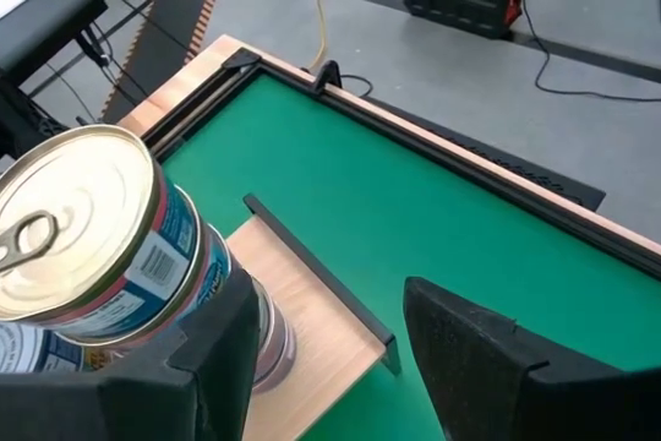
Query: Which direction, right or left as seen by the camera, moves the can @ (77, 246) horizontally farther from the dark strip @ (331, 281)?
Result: Left.
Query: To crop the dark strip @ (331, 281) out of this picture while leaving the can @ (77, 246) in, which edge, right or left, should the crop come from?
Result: Right.
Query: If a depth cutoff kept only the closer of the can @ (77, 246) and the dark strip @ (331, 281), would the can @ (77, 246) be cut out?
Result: No.
